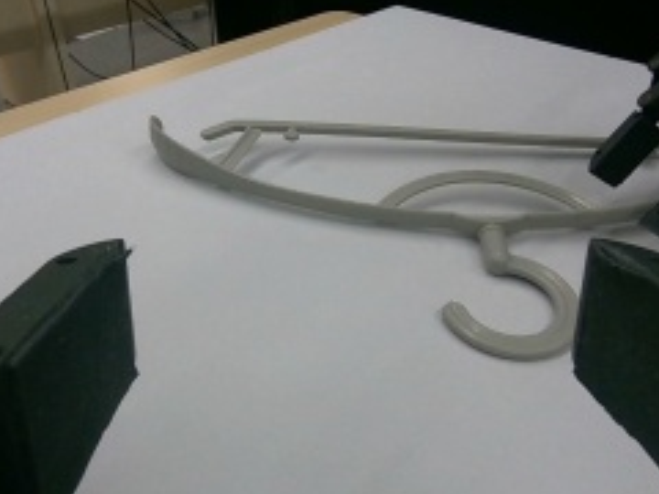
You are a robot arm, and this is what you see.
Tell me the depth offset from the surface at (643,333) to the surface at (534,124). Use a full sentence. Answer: How much farther the surface at (534,124) is than the surface at (643,333) from the camera: 0.349m.
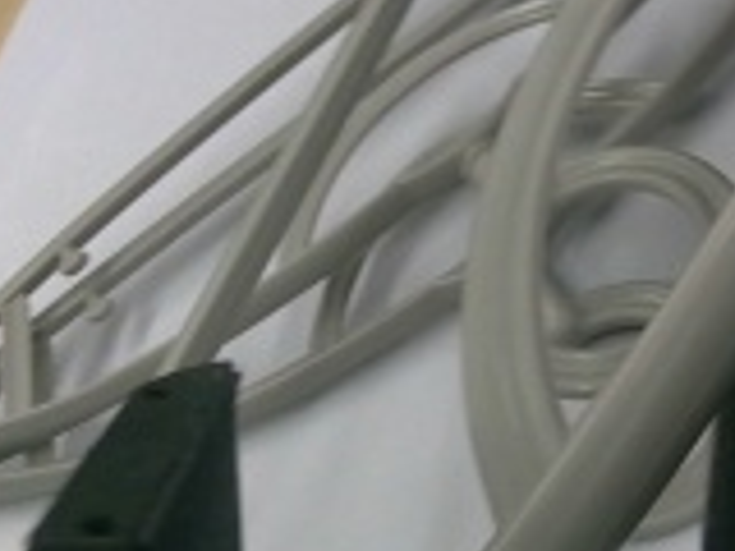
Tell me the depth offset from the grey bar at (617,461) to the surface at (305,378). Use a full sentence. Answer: How much farther the surface at (305,378) is than the grey bar at (617,461) from the camera: 0.196m.
